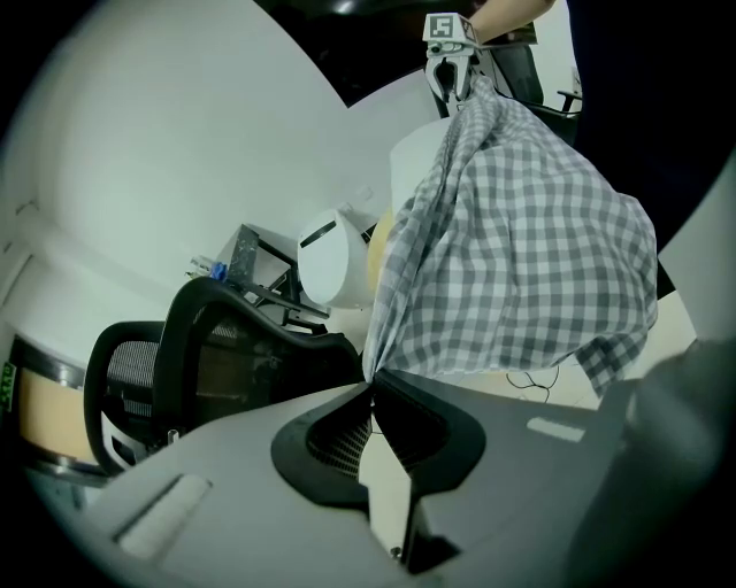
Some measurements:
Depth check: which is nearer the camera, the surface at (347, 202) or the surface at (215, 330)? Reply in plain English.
The surface at (215, 330) is nearer the lens.
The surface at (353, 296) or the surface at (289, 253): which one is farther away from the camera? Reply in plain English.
The surface at (289, 253), by depth.
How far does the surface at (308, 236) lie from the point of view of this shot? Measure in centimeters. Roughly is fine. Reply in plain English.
I'd estimate 109 cm.
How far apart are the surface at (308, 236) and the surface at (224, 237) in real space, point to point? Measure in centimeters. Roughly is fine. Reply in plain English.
~64 cm
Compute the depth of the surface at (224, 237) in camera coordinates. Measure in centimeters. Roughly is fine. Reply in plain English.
Close to 101 cm.
